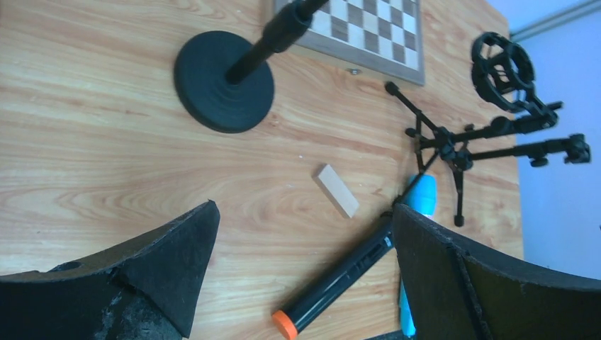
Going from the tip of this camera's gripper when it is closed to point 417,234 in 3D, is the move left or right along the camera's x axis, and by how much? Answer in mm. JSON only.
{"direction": "right", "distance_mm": 43}

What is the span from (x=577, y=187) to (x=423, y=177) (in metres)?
0.535

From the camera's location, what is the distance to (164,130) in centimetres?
29.5

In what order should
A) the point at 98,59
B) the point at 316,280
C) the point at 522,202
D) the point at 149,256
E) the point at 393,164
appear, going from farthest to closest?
the point at 522,202 > the point at 393,164 > the point at 316,280 > the point at 98,59 > the point at 149,256

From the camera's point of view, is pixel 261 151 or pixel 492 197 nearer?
pixel 261 151

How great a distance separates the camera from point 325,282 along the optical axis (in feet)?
1.154

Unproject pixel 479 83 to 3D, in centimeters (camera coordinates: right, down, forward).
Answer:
(18.7, -9.7, 32.9)

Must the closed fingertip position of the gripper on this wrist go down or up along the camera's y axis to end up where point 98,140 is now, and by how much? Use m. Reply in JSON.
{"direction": "up", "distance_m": 0.045}

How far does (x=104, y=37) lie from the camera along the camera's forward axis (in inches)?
10.76

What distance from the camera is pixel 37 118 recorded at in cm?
24.1

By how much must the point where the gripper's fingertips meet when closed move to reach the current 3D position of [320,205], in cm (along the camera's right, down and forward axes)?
(2.0, 2.5, 24.5)

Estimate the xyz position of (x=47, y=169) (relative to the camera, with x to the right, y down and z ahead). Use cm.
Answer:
(-20.6, -0.3, 24.2)

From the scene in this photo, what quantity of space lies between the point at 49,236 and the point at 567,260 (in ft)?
3.190

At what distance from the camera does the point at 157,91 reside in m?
0.295

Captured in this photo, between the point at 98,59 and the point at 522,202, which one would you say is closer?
the point at 98,59

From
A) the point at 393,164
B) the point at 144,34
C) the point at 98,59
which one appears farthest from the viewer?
the point at 393,164

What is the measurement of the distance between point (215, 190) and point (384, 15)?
14.55 inches

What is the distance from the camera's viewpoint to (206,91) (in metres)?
0.305

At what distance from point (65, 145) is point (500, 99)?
0.414 meters

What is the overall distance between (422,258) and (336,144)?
1.046 feet

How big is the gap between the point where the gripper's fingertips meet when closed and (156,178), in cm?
19.6

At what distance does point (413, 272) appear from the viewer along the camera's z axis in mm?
118

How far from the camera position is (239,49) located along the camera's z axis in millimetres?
333

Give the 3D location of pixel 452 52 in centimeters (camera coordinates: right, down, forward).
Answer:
(30.1, -24.7, 62.6)

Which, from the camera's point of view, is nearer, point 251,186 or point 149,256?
point 149,256

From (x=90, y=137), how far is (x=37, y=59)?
2.79 inches

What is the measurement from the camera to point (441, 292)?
94 millimetres
